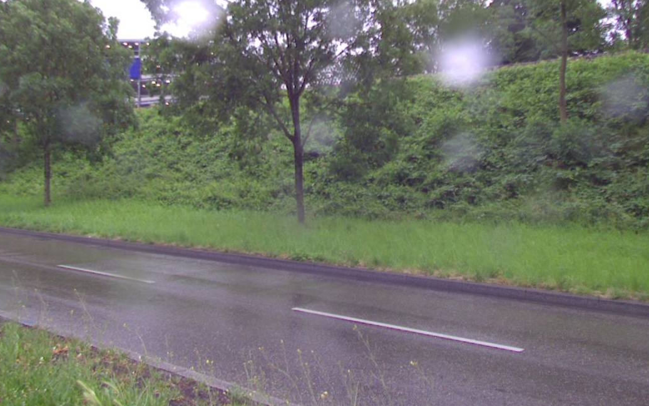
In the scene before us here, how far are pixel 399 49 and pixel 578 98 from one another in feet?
26.1

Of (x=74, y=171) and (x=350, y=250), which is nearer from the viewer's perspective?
(x=350, y=250)

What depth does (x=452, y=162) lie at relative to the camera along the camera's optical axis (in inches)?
821

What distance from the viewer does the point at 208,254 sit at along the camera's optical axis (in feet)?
45.0

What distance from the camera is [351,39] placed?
45.8 ft

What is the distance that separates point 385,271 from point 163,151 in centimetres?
2432

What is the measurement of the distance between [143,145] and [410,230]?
23.6m

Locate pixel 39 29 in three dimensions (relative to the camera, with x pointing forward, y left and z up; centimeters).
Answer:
(2449, 1159, 684)

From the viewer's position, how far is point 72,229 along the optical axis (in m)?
18.2

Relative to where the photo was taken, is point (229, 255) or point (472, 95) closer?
point (229, 255)

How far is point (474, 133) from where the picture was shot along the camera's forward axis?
22411 millimetres

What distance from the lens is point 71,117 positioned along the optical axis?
88.2 feet

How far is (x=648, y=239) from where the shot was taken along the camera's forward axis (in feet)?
43.8

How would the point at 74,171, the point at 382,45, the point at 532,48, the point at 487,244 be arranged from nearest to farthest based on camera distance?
1. the point at 487,244
2. the point at 382,45
3. the point at 74,171
4. the point at 532,48

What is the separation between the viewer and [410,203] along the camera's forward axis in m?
19.6

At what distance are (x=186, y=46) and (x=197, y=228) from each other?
448cm

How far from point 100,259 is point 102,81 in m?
11.1

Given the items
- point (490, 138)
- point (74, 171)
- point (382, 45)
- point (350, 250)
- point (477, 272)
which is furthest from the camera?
point (74, 171)

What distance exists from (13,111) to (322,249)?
1874 centimetres

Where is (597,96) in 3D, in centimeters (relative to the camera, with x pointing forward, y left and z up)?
(2179, -939, 360)

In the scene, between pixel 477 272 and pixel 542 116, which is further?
pixel 542 116

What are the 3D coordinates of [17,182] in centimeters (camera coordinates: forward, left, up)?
(3700, 1857, 120)

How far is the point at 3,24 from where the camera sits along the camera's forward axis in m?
24.3
